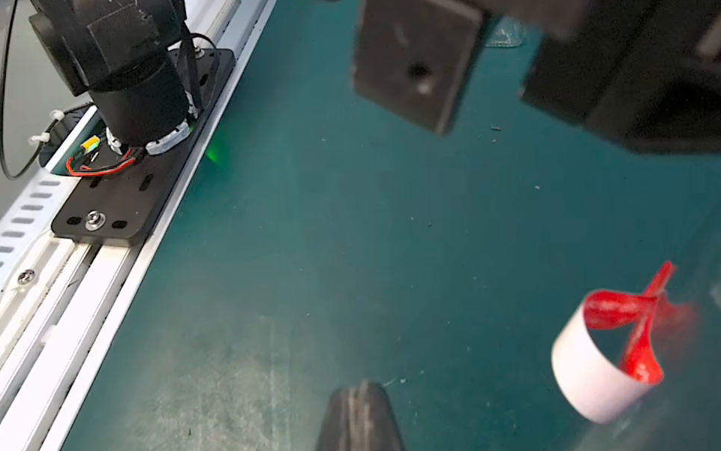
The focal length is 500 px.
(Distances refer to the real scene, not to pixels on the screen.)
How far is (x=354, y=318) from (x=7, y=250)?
0.254 meters

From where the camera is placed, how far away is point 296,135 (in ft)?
1.315

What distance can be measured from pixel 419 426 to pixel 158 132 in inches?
10.28

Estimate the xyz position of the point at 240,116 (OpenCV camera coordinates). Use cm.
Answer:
(-10.3, -8.8, 42.1)

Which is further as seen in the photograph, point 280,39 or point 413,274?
point 280,39

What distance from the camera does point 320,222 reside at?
13.70 inches

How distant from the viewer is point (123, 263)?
0.346m

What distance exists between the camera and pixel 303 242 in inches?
13.37

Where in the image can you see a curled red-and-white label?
(605, 353)

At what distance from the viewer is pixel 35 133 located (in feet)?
1.419

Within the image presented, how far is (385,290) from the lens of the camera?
1.027ft

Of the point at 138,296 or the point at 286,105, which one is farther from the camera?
the point at 286,105

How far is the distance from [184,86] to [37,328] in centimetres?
18.3

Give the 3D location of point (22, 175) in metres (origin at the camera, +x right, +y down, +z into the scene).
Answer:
(-0.276, -0.039, 0.402)

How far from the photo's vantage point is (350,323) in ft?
0.997

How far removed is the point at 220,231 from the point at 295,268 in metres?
0.064

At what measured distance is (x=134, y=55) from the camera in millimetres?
301
